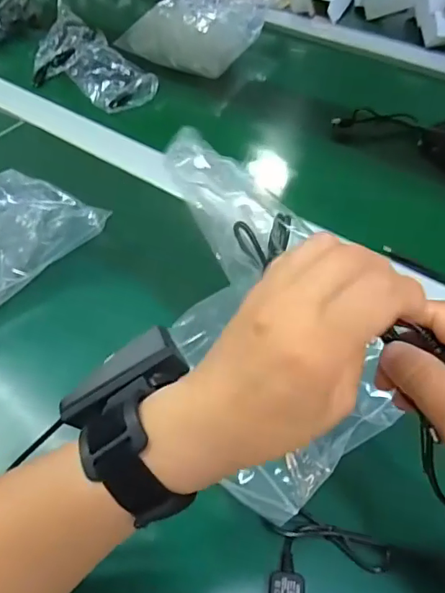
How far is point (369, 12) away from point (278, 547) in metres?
0.874

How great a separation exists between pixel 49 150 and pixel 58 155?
0.040 ft

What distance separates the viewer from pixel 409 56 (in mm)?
811

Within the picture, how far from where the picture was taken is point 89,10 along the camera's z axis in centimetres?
135.0

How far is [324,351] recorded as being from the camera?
0.600ft

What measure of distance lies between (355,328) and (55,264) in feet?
1.217

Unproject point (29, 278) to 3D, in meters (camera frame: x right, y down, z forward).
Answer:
(-0.183, -0.017, 0.466)

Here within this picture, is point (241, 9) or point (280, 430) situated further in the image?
point (241, 9)

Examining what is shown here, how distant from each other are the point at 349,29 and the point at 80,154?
0.520 meters

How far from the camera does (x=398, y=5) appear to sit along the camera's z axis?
2.764 ft

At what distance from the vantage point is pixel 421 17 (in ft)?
2.592

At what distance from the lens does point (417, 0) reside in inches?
32.09

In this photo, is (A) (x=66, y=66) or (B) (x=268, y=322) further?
(A) (x=66, y=66)

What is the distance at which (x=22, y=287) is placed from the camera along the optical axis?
1.526ft

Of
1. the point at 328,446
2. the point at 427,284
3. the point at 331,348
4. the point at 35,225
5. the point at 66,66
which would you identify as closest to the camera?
the point at 331,348

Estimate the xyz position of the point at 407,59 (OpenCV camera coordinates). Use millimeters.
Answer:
(305, -391, 813)

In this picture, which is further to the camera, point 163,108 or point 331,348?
point 163,108

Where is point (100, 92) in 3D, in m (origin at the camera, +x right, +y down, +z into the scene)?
(-0.180, -0.300, 0.730)

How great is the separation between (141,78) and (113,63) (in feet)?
0.183

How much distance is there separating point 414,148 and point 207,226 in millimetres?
452

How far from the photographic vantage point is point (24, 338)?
48.4 cm

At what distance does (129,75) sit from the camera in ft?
2.422

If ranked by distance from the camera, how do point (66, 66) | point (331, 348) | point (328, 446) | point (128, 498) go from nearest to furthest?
point (331, 348) → point (128, 498) → point (328, 446) → point (66, 66)
